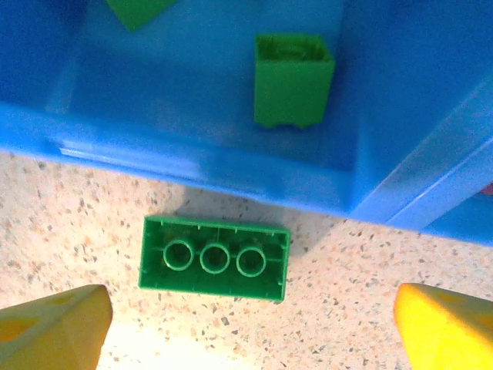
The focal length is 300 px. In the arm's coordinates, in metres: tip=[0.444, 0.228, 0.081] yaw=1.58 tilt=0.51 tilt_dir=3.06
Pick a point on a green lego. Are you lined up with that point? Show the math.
Green lego: at (213, 257)
Going straight down, the gripper lands at: (246, 270)
Gap right in the picture ≈ -0.015 m
Gap up in the picture ≈ 0.005 m
Picture right, in the arm's axes = (cos(yaw), sin(yaw)) = (cos(1.58), sin(1.58)) = (-0.009, 1.000)
Picture up, in the arm's axes = (-sin(yaw), cos(yaw)) = (-1.000, -0.009)
Move = gap right × picture right + gap up × picture up = -0.015 × (-0.009, 1.000) + 0.005 × (-1.000, -0.009) = (-0.005, -0.015) m
New position = tip + move = (0.444, 0.228) + (-0.005, -0.015) = (0.439, 0.213) m
Distance to move = √((-0.005)² + (-0.015)²) = 0.016 m
Lined up (within 0.02 m)? 0.016 < 0.02, so yes
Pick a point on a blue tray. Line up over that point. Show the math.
Blue tray: at (192, 166)
Going straight down, the gripper lands at: (246, 270)
Gap right in the picture ≈ -0.020 m
Gap up in the picture ≈ 0.042 m
Picture right, in the arm's axes = (cos(yaw), sin(yaw)) = (cos(1.58), sin(1.58)) = (-0.009, 1.000)
Picture up, in the arm's axes = (-sin(yaw), cos(yaw)) = (-1.000, -0.009)
Move = gap right × picture right + gap up × picture up = -0.020 × (-0.009, 1.000) + 0.042 × (-1.000, -0.009) = (-0.042, -0.020) m
New position = tip + move = (0.444, 0.228) + (-0.042, -0.020) = (0.402, 0.208) m
Distance to move = √((-0.042)² + (-0.020)²) = 0.047 m
Lined up already (within 0.02 m)? 0.047 ≥ 0.02, so no
